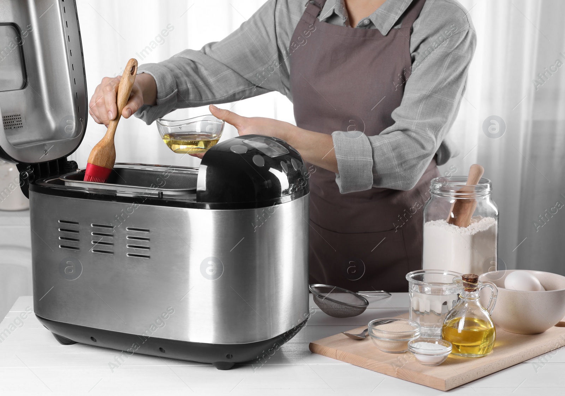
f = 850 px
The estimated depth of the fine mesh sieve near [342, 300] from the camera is 1.28 m.
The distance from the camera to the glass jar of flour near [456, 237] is 1.24 m.
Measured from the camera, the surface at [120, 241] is 1.10 m away.
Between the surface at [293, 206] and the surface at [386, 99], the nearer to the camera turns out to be the surface at [293, 206].
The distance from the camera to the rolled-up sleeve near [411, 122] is 1.42 m.
